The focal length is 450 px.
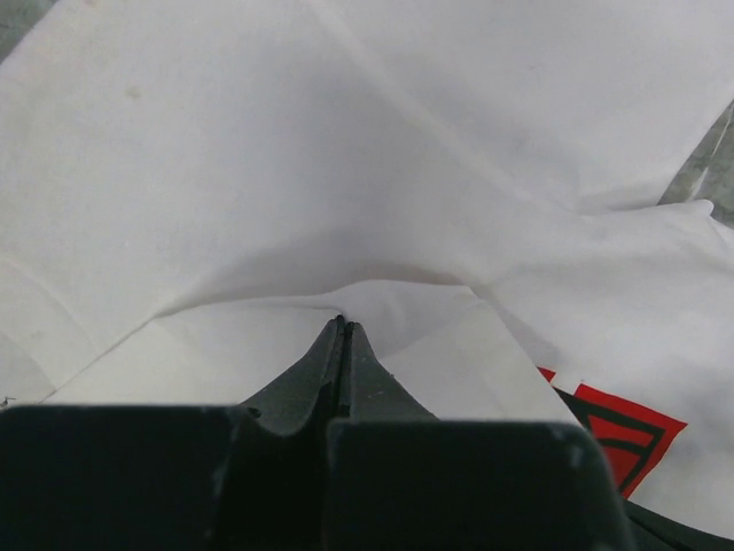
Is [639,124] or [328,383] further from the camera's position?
[639,124]

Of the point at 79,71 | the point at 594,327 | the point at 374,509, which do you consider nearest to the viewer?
the point at 374,509

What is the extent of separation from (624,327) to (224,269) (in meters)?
0.224

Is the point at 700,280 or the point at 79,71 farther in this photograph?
the point at 700,280

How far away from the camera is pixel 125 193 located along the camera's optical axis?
6.96 inches

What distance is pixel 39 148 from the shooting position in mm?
164

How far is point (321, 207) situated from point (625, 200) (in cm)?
15.6

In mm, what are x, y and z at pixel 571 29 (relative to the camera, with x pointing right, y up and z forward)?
(89, 108, 192)

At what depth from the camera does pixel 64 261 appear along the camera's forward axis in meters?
0.180

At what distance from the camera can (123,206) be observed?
0.178 metres

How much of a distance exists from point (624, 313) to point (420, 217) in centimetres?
14.0

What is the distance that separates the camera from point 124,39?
15.9 cm

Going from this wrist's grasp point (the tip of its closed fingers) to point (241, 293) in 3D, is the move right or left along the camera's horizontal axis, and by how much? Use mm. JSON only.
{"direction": "left", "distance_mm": 50}

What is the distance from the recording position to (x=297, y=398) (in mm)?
83

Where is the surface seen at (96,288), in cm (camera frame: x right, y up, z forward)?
(-11.3, -0.4, 18.7)

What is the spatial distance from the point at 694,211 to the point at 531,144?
0.088 meters

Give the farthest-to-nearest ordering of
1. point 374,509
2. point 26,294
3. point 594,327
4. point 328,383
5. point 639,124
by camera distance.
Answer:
1. point 594,327
2. point 639,124
3. point 26,294
4. point 328,383
5. point 374,509

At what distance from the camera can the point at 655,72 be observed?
0.680 ft

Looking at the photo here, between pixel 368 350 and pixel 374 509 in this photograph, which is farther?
pixel 368 350

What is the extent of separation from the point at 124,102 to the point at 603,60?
0.203m

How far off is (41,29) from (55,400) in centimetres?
15.0

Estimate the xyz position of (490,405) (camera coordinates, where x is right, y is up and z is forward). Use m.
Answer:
(0.065, -0.066, 0.232)

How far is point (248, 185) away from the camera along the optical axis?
18.6cm

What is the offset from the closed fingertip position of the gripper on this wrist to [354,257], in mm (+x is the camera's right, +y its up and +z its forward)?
(1, 27, 58)

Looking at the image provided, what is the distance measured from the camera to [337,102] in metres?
0.182

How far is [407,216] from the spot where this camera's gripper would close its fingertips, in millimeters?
77

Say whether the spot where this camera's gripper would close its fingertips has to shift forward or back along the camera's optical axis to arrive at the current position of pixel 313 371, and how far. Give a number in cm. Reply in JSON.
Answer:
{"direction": "back", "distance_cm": 5.0}
